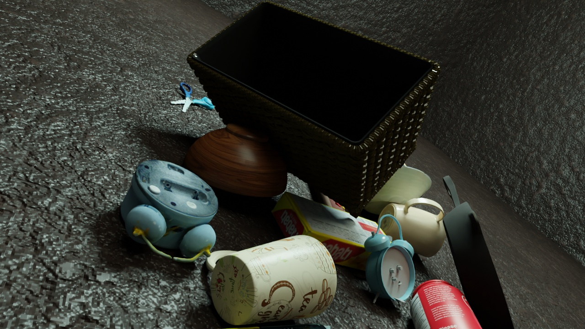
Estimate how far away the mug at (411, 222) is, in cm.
77.6
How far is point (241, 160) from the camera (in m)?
0.55
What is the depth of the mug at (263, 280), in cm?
40.4
